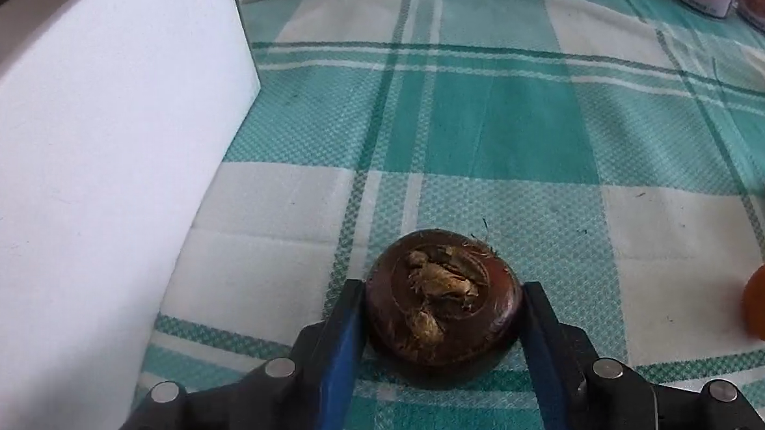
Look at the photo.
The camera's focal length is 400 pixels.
Can you estimate how wide the dark brown round fruit actually is?
Answer:
approximately 0.041 meters
Please report the distance between the lens and the dark brown round fruit.
Answer:
approximately 0.100 meters
